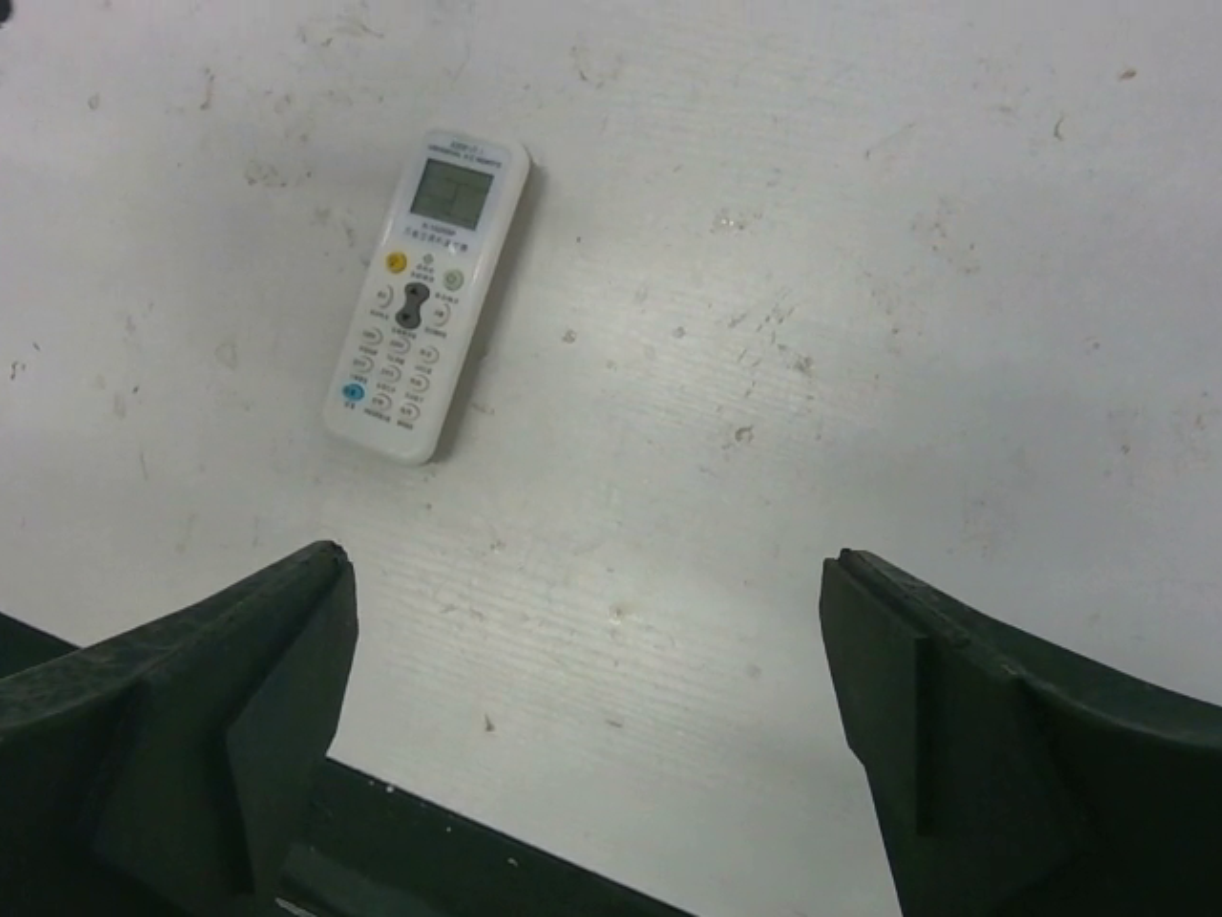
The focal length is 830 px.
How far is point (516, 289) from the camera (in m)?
0.334
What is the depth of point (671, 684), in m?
0.312
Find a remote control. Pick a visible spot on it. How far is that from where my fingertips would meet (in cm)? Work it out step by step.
Where the fingertips would meet: at (586, 559), depth ~ 14.9 cm
Remote control: at (426, 285), depth ~ 31.8 cm
Forward = object depth - fingertip depth = 31.8 - 14.9 = 16.9 cm
Right of the fingertips ~ -6.4 cm
Down from the fingertips ~ -8.4 cm
Distance = sqrt(forward**2 + right**2 + down**2) = sqrt(16.9**2 + (-6.4)**2 + (-8.4)**2) = 19.9 cm
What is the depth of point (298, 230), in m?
0.357
